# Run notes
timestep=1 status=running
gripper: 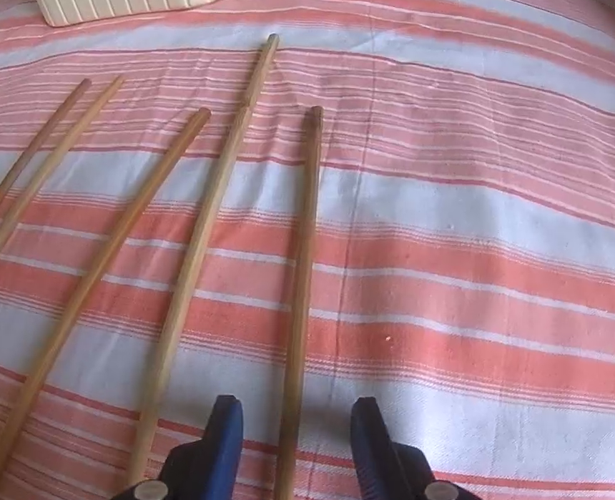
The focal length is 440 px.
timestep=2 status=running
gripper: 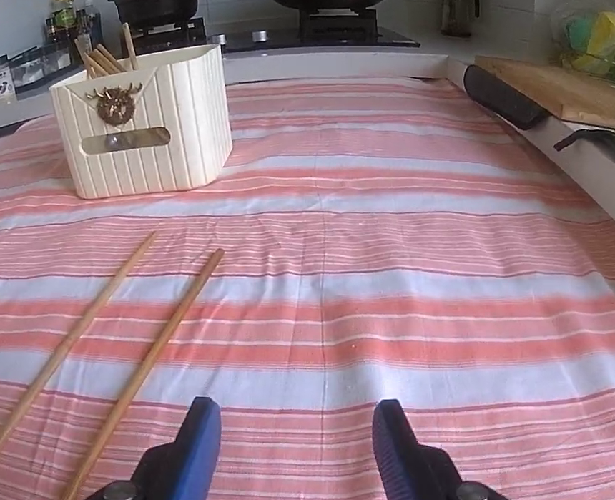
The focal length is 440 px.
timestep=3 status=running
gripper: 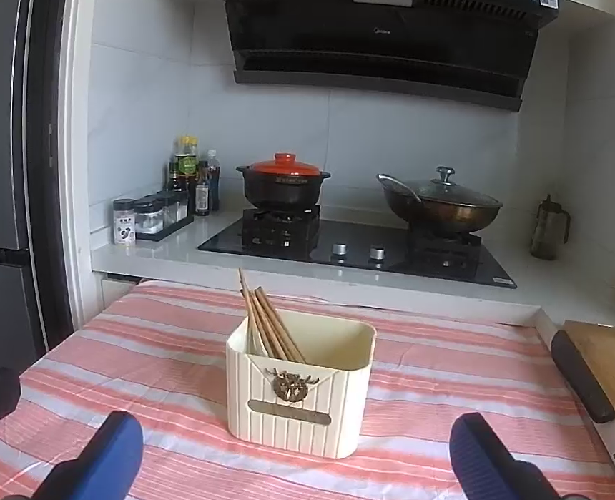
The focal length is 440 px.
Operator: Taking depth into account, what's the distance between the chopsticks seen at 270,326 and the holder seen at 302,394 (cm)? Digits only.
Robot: 12.3
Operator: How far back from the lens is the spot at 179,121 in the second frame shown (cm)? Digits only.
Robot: 37.5
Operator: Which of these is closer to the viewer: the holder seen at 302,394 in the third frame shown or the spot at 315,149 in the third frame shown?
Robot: holder seen at 302,394 in the third frame shown
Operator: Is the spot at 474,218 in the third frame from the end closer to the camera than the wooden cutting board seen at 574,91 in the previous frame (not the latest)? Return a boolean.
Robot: True
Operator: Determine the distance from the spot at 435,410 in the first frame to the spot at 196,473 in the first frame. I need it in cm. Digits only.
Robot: 7.6
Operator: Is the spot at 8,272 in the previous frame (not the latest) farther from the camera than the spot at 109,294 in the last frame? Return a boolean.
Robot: False
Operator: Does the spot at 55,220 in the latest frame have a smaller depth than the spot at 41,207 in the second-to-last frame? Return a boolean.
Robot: False
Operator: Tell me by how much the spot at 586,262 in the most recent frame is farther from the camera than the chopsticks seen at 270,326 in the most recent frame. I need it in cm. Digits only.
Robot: 47.3
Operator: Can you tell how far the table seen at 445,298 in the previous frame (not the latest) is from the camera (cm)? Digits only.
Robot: 26.3
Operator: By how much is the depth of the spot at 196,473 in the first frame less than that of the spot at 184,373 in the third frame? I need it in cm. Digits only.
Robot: 53.7
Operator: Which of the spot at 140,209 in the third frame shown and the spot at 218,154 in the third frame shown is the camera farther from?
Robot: spot at 218,154 in the third frame shown
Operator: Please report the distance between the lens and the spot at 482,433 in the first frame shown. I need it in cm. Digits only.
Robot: 11.9
